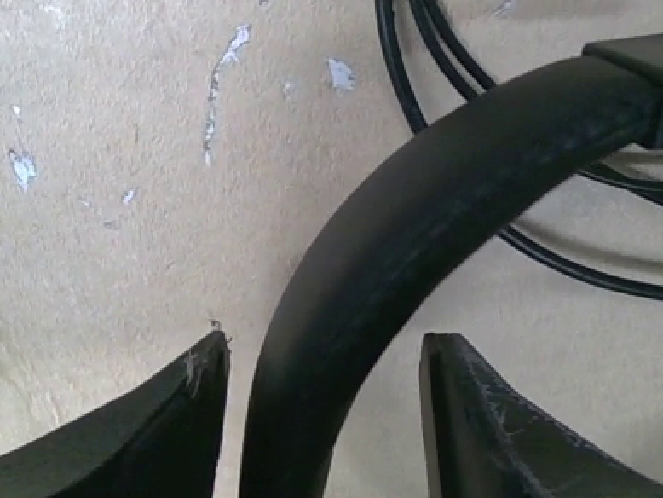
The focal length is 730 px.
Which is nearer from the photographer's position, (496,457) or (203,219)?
(496,457)

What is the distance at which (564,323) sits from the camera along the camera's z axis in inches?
6.79

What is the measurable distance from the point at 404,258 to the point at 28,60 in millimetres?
101

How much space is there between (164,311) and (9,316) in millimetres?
36

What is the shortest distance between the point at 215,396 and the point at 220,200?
2.20 inches

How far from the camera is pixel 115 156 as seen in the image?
0.159 meters

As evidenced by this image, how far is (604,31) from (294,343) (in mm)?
94

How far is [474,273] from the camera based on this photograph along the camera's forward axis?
0.552 ft

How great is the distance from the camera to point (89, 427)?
0.097 m

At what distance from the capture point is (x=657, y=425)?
18.3 cm

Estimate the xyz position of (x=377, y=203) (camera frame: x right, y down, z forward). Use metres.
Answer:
(0.006, -0.006, 0.097)

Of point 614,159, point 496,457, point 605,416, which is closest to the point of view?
point 496,457

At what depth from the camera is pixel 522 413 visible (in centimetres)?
10.7

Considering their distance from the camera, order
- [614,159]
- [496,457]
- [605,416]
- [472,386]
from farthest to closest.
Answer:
[605,416] > [614,159] > [472,386] > [496,457]

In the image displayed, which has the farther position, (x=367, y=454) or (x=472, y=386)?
(x=367, y=454)

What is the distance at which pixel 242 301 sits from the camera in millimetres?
173

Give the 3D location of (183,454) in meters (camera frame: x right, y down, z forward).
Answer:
(-0.018, 0.025, 0.092)

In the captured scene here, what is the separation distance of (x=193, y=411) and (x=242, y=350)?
7.1cm

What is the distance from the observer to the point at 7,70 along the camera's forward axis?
0.153 m

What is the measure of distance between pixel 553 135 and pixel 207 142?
8.7 cm

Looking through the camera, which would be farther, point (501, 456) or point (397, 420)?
point (397, 420)

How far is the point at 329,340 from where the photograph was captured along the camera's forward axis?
0.096 meters

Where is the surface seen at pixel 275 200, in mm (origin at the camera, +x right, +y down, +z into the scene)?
(-12, -11, 162)
